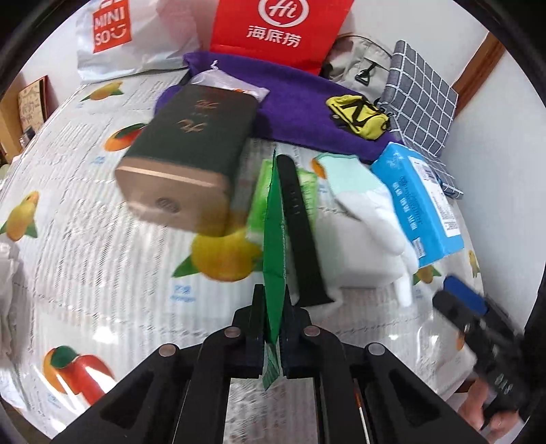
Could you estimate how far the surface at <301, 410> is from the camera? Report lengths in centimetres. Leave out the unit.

11.9

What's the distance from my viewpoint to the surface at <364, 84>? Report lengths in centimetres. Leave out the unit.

32.3

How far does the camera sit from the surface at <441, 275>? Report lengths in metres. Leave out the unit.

0.229

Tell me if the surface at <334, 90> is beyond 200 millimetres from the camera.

Yep.

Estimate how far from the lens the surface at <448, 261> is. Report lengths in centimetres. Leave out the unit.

24.9

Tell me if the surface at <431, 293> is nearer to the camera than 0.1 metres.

Nope.

